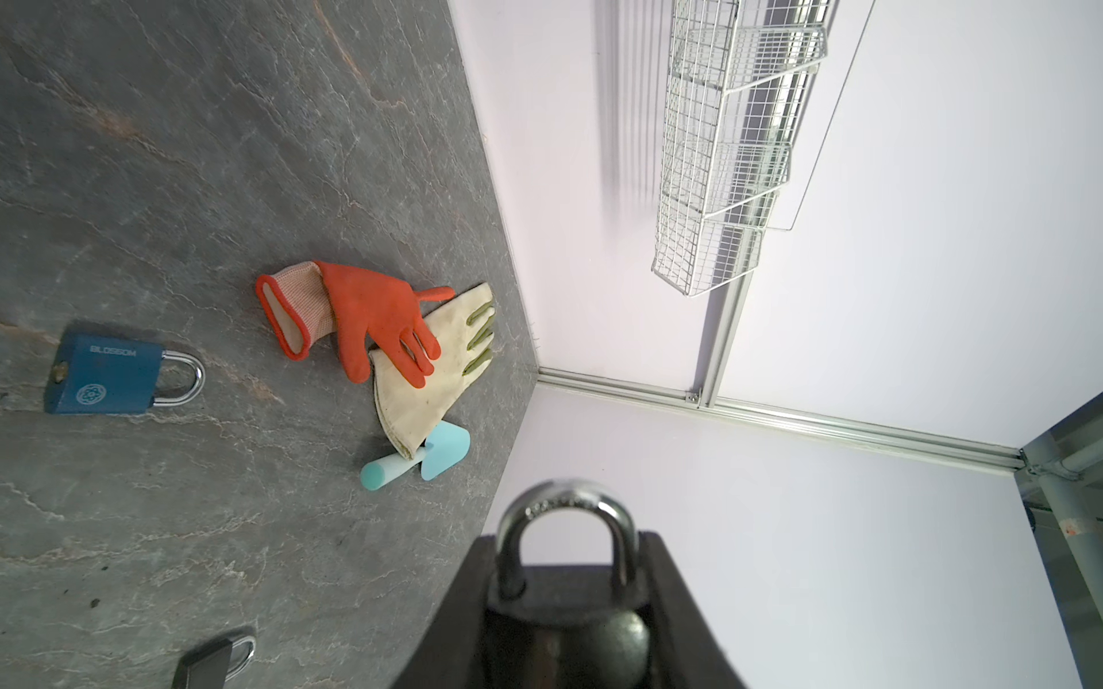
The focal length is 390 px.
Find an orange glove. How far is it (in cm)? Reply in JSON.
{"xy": [373, 302], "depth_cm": 34.7}
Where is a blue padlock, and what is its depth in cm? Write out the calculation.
Pixel: (105, 371)
Opposite edges: (125, 340), (125, 413)
Size in pixels = 413 − 340 = 73 px
Real size ≈ 3.7 cm
Distance from the camera = focal length × real size / size in pixels = 390 × 3.7 / 73 = 19.8 cm
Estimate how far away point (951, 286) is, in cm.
53.9
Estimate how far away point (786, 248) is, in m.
0.563
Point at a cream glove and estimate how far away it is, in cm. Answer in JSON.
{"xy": [411, 407], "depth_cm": 45.4}
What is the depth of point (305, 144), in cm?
29.9
